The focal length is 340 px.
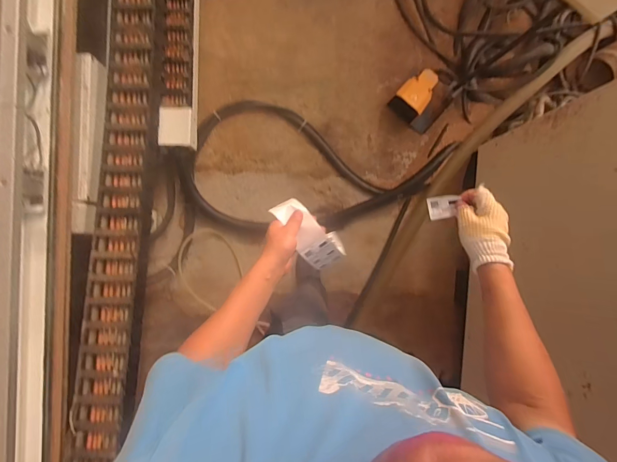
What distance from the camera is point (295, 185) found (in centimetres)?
154.2

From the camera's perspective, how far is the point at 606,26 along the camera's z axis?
1.37m

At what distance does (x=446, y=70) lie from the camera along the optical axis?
4.986 feet

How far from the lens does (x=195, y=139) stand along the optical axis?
4.675 feet

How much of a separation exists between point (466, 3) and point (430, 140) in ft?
2.05

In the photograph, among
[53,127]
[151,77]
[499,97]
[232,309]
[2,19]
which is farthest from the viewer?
[499,97]

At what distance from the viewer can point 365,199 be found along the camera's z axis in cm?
152.2

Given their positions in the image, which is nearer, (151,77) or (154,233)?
(151,77)

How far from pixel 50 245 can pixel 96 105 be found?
1.678 feet

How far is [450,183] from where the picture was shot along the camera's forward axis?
1475 millimetres

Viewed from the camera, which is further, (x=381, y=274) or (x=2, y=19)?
(x=381, y=274)

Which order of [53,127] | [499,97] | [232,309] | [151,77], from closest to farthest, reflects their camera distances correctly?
[232,309] → [53,127] → [151,77] → [499,97]

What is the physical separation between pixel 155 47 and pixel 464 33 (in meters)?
1.28

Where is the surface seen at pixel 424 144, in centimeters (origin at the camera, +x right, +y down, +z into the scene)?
(51.4, -38.4, 151.8)

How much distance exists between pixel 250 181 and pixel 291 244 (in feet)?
3.23

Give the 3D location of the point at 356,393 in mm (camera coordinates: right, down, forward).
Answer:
(45, 152, 322)

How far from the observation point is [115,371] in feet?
3.13

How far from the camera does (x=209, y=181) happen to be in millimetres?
1515

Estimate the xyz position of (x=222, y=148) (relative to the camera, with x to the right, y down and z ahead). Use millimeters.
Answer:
(-387, -371, 1541)

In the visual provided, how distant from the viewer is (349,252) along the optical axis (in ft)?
4.97

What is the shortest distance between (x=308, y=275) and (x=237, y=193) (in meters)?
0.48

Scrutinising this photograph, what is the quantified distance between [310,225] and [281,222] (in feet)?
0.18

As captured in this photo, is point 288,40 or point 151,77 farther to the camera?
point 288,40
